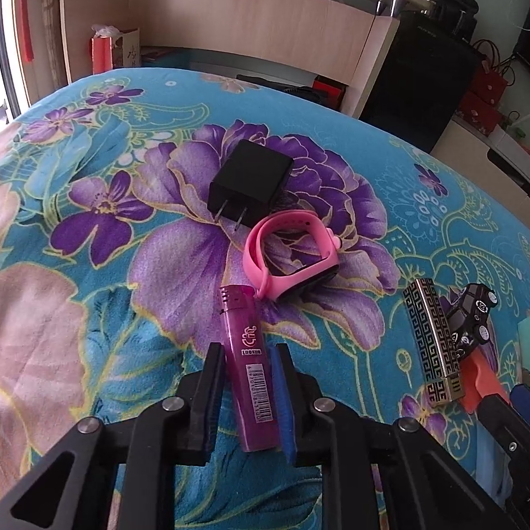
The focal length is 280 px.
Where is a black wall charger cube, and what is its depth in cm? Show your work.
Location: (246, 187)
Edges: (217, 172), (278, 196)
Size in the image = √((278 − 217)² + (196 − 172)²) = 66 px
Physical size ≈ 3.9 cm
Distance from the camera = focal length × physical size ÷ size in the image = 280 × 3.9 ÷ 66 = 16.5 cm
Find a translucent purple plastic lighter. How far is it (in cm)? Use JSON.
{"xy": [248, 364], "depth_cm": 11.6}
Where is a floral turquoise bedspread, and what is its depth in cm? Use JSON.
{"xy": [48, 293], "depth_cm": 12.3}
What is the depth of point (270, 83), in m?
0.965
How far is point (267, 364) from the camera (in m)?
0.118
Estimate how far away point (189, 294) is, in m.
0.141
